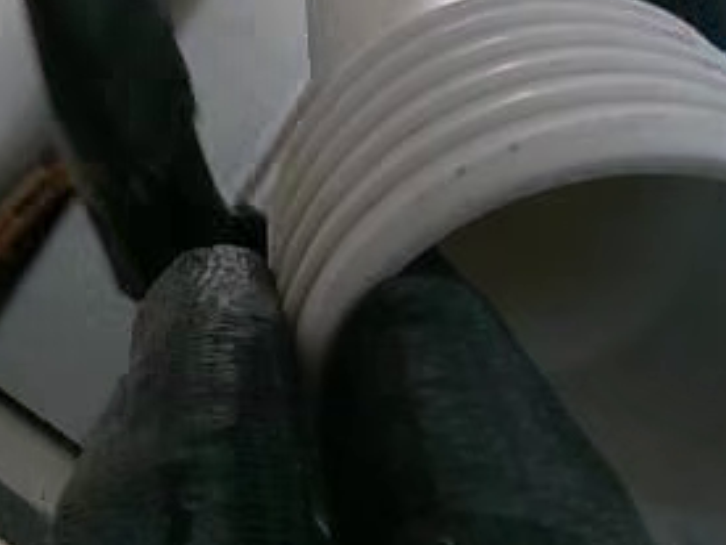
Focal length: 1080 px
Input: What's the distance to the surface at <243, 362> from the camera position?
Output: About 6.8 centimeters.
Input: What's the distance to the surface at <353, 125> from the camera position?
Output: About 8.2 centimeters.
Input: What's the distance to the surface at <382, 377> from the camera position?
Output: About 6.8 centimeters.
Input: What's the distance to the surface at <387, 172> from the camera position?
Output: About 7.6 centimeters.
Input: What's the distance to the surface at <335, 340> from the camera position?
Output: About 7.4 centimeters.
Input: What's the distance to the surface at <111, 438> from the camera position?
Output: About 6.7 centimeters.
